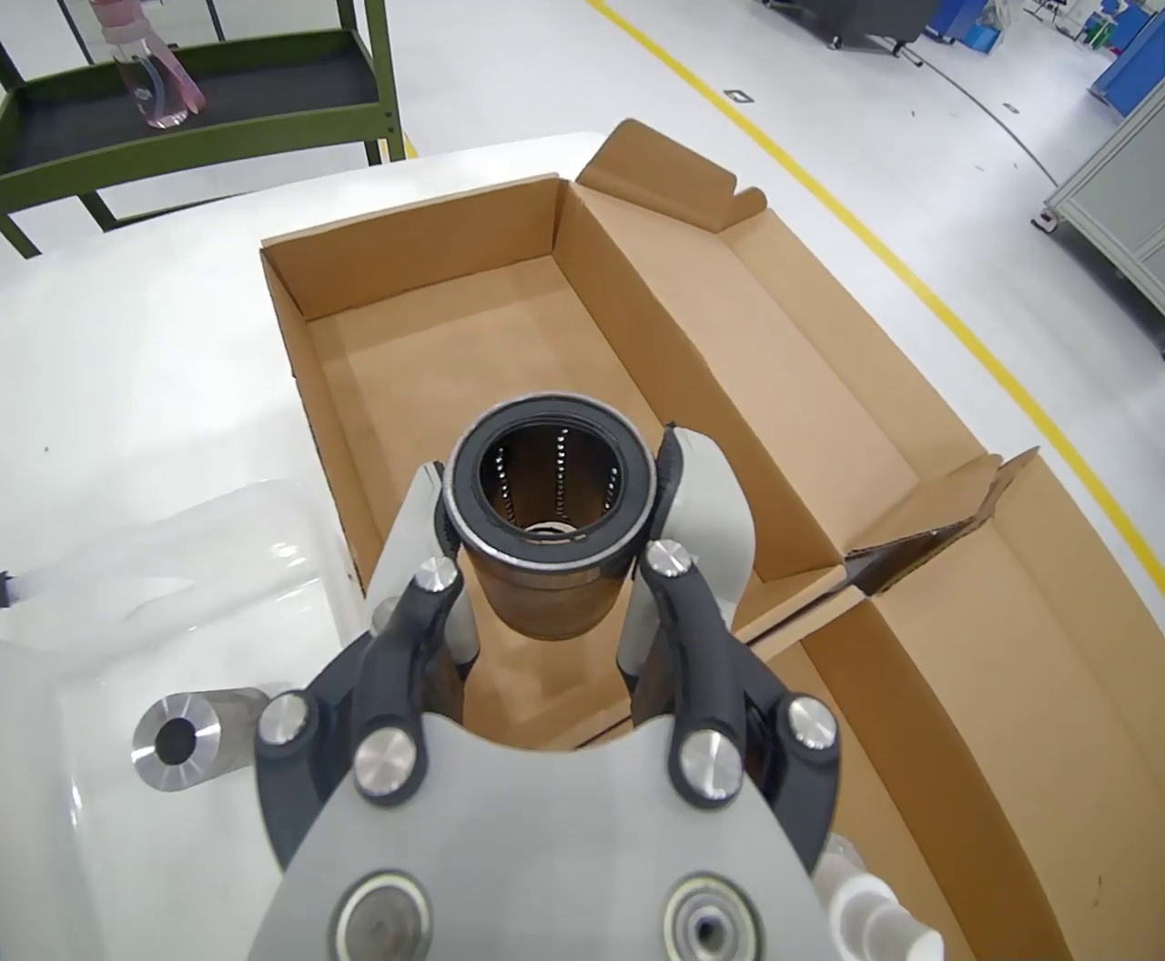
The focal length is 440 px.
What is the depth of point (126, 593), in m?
0.23
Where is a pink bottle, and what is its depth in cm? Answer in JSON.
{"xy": [149, 74], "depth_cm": 64.8}
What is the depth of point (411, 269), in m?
0.32
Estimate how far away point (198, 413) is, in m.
0.28
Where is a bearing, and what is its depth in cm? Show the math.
Position in the image: (546, 586)
Opposite edges: (468, 553), (656, 466)
Apparent span = sqrt((656 - 468)^2 + (553 - 466)^2) = 207 px
Physical span: about 5.1 cm
Depth = focal length * physical span / apparent span = 440 * 5.1 / 207 = 10.8 cm
